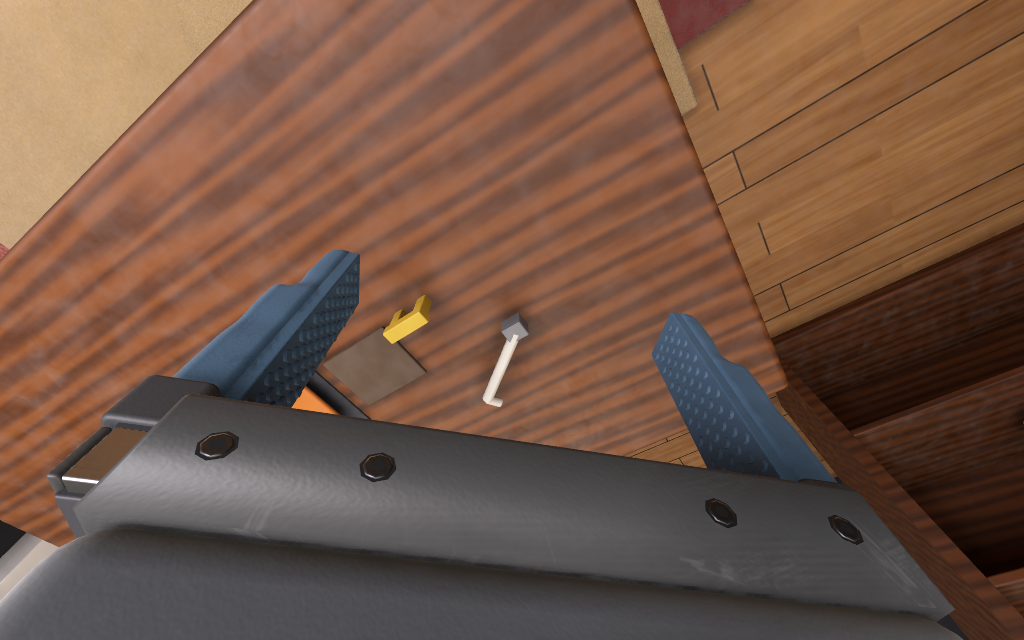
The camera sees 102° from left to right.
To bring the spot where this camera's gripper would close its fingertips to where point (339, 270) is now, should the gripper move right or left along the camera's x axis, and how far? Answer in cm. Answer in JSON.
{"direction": "left", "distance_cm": 5.4}

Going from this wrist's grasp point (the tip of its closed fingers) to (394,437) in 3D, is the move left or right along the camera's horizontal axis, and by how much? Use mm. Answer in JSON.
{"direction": "left", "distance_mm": 19}

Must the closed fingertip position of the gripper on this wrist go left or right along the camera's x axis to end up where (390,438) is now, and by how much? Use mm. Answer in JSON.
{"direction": "left", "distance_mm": 19}

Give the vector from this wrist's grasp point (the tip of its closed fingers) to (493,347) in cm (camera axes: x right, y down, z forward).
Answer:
(-2.9, 4.5, 46.9)

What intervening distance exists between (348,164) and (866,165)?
150.5 cm

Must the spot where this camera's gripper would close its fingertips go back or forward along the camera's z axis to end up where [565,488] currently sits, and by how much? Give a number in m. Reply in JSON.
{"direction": "back", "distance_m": 0.092}

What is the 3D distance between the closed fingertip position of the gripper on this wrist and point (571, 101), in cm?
38.6

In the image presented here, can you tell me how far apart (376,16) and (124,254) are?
44.1 centimetres

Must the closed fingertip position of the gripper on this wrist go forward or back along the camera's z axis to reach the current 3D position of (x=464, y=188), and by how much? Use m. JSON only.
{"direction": "forward", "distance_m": 0.349}

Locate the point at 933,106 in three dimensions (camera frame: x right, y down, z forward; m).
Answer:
(1.187, -0.601, 1.183)

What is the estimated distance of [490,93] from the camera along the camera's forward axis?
1.475ft

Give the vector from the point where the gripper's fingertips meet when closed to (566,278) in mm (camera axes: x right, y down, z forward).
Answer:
(72, -51, 412)

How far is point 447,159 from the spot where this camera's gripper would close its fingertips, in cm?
38.5

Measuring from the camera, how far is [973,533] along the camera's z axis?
116.7cm

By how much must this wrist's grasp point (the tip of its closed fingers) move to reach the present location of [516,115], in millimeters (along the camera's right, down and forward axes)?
(4, -220, 308)

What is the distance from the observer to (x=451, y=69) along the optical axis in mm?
438

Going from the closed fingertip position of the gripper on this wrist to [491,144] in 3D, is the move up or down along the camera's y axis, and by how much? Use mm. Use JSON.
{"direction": "up", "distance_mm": 194}

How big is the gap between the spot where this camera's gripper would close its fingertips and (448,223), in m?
0.396

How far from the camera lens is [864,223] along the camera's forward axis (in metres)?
1.358

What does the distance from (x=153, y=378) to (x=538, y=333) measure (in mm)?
545
